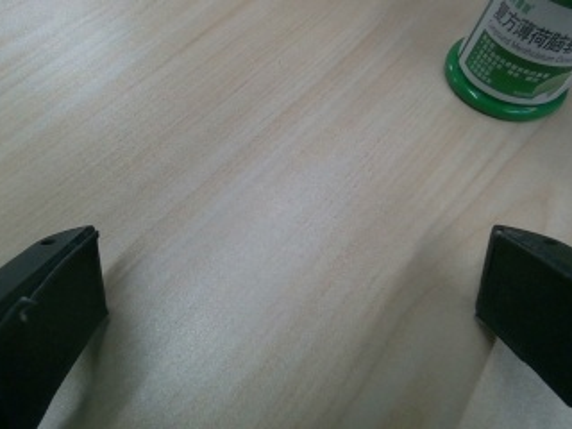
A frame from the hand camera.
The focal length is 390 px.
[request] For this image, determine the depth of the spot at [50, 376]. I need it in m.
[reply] Around 0.061 meters.
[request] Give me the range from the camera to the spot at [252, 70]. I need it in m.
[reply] Around 0.133 meters.
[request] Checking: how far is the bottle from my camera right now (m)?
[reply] Around 0.115 meters.
